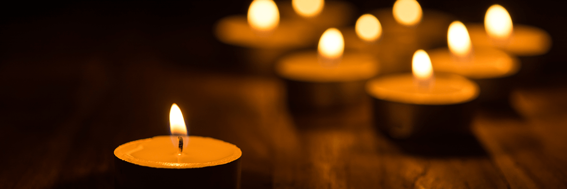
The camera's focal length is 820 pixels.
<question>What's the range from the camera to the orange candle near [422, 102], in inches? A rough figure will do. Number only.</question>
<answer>12</answer>
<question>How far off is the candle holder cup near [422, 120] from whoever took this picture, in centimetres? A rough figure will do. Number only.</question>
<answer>30</answer>
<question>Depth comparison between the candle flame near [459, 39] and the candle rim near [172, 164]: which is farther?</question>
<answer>candle flame</answer>
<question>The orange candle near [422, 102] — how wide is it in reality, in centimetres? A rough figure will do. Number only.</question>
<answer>4</answer>
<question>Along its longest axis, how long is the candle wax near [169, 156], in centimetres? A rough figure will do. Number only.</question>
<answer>4</answer>
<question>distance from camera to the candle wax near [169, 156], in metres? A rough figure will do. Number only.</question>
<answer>0.25</answer>
